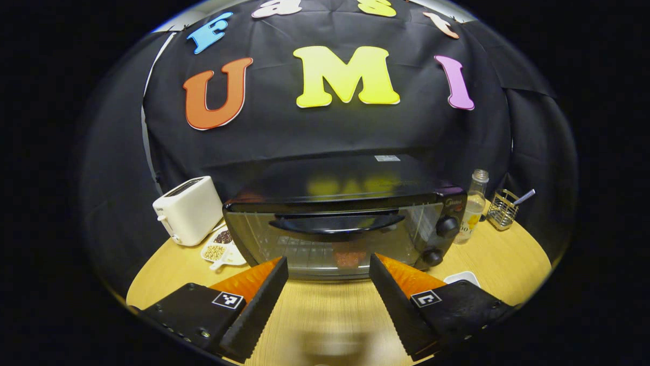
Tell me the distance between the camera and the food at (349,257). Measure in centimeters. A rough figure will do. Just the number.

23

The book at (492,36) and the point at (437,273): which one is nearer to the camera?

Book not visible

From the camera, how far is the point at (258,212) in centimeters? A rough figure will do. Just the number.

19

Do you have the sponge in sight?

No

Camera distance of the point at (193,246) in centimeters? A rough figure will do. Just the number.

35

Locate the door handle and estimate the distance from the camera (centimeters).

(337,225), 17cm

